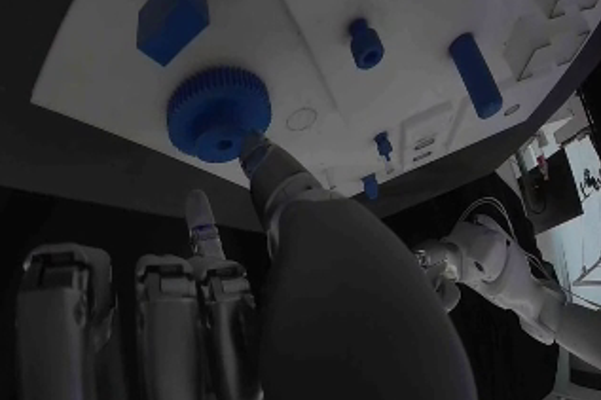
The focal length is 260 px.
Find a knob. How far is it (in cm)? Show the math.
Position in the image: (218, 112)
Edge pixels: (218, 67), (218, 162)
Size in the image = 162 − 67 = 95 px
Real size ≈ 4.5 cm
Distance from the camera = focal length × real size ÷ size in the image = 260 × 4.5 ÷ 95 = 12.3 cm
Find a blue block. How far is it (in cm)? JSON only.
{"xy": [173, 8], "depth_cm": 5.7}
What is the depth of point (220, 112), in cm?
12.0
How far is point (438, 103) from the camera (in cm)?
18.5
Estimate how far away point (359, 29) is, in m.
0.09
